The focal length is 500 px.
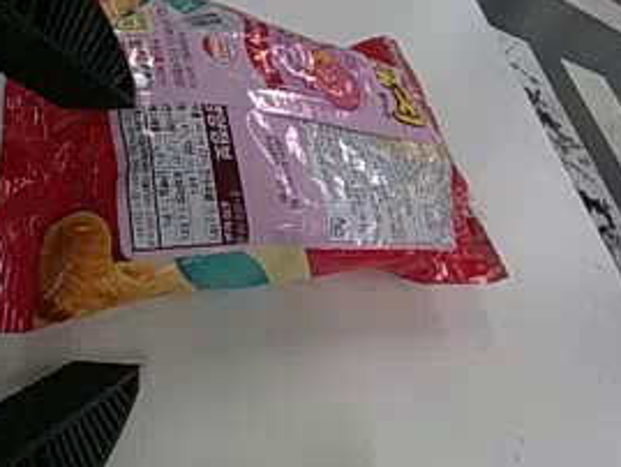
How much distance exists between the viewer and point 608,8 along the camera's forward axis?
4454mm

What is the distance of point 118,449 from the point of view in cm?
17.1

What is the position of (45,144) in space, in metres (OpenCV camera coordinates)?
(-0.092, -0.031, 0.175)

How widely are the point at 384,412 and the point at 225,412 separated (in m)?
0.08

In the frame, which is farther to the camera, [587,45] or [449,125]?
[587,45]

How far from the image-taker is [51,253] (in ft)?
0.51

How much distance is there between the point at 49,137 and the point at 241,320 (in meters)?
0.10

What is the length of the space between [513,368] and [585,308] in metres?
0.12

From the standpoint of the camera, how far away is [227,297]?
0.22 metres

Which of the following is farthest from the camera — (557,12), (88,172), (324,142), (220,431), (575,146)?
(557,12)

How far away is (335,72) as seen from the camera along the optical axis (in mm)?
243

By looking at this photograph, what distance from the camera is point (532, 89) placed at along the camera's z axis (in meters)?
2.56

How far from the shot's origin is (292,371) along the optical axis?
0.719 ft

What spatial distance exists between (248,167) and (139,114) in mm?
42

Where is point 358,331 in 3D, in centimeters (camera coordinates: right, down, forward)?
(2.4, 4.9, 25.0)

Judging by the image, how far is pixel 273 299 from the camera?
0.759ft

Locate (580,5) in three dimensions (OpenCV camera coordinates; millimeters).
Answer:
(2160, -1823, 3946)

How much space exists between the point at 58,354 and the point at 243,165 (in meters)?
0.09

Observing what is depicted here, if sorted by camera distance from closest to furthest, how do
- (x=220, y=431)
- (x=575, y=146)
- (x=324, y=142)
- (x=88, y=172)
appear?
(x=88, y=172) → (x=220, y=431) → (x=324, y=142) → (x=575, y=146)

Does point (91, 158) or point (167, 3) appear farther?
point (167, 3)

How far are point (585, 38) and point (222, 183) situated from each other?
4.20 m

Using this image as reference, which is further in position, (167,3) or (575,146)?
(575,146)

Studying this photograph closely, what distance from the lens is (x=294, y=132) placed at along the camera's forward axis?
20.6 cm
